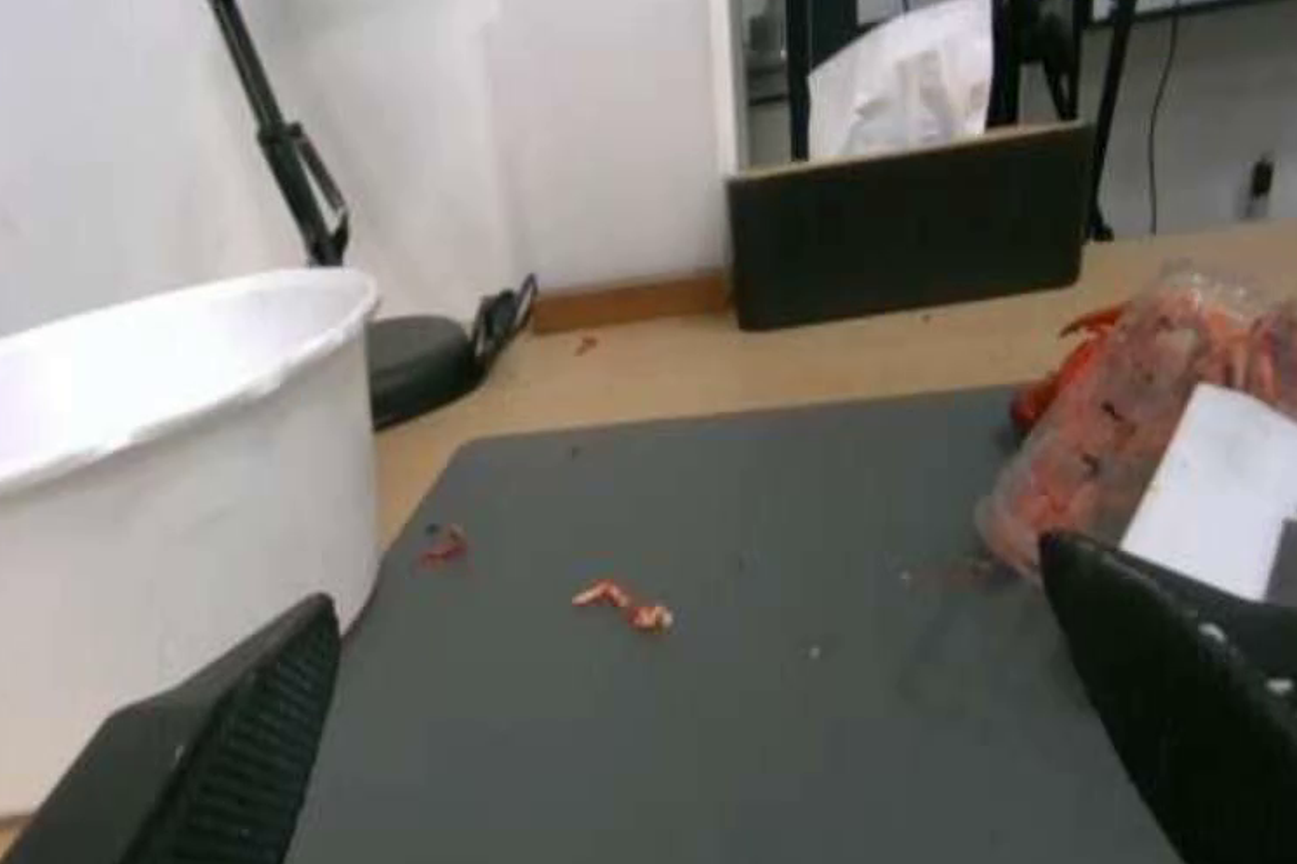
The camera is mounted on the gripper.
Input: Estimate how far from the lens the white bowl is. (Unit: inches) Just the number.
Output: 9.1
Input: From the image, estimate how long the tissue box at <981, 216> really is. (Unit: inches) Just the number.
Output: 9.0
